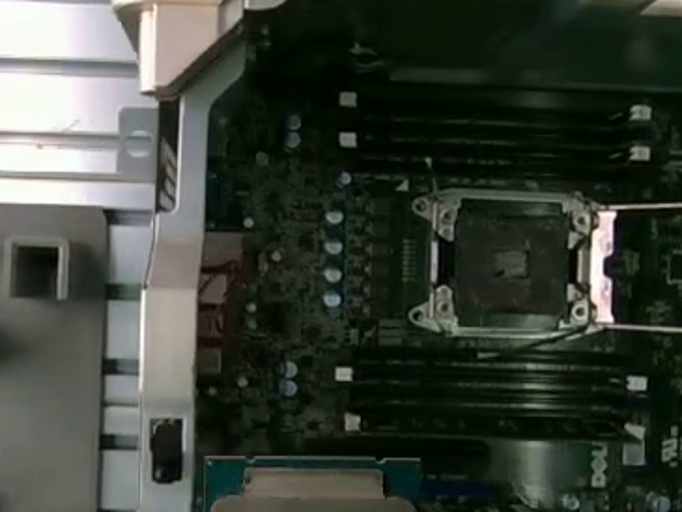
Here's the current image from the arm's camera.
Q1. How much distance separates the camera from the surface at column 423, row 400? Answer in cm.
A1. 38.0

Q2. How much distance separates the camera from the surface at column 255, row 384? Answer in cm.
A2. 37.1

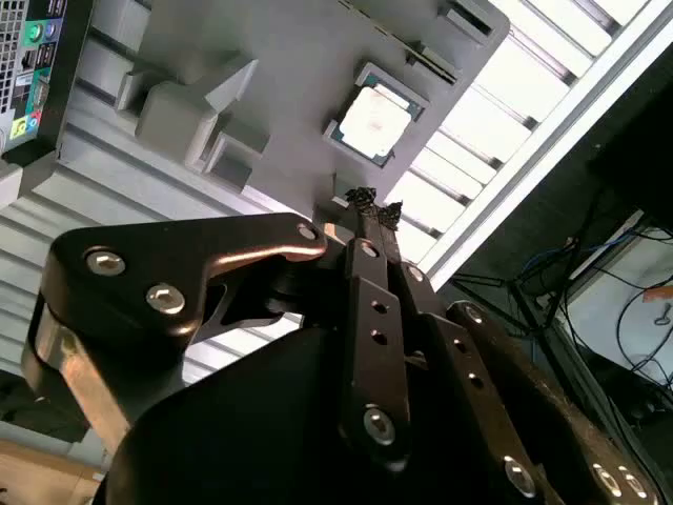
Q3. How much distance separates the camera from the cpu at column 375, row 120? Answer in cm.
A3. 30.8

Q4. How much distance separates the camera from the surface at column 626, row 307? Answer in cm.
A4. 131.4

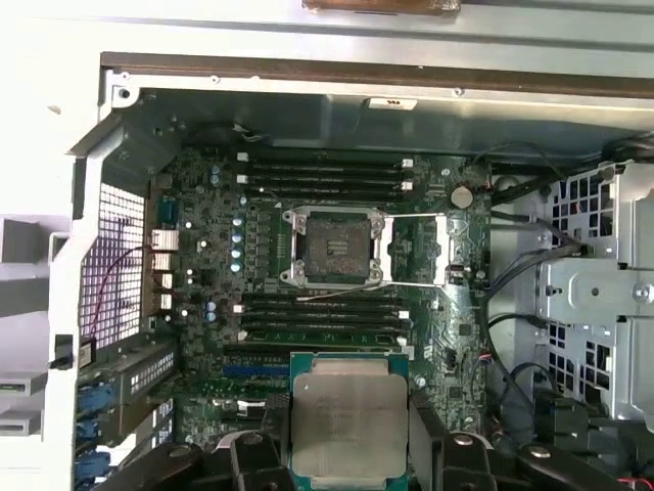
Q5. How much distance separates the camera from the surface at column 324, row 37? Answer in cm.
A5. 40.3

Q6. How much distance separates the camera from the surface at column 51, row 170? Answer in cm.
A6. 39.2

